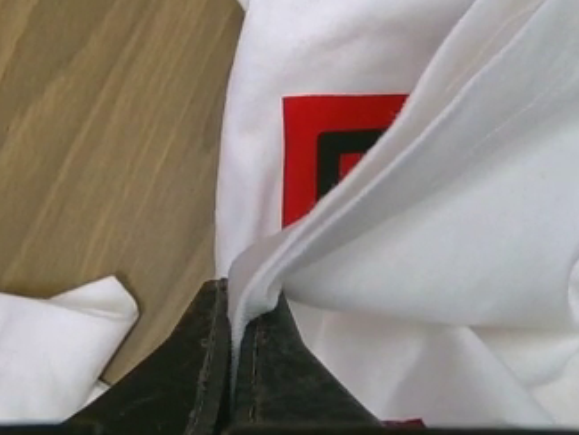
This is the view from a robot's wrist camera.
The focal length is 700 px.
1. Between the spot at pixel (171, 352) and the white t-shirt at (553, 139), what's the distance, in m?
0.119
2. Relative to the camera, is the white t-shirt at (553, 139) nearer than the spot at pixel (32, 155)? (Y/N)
Y
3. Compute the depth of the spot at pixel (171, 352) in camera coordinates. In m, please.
0.101
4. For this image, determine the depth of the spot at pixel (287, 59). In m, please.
0.199
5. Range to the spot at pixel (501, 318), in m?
0.185
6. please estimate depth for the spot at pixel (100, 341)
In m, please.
0.242
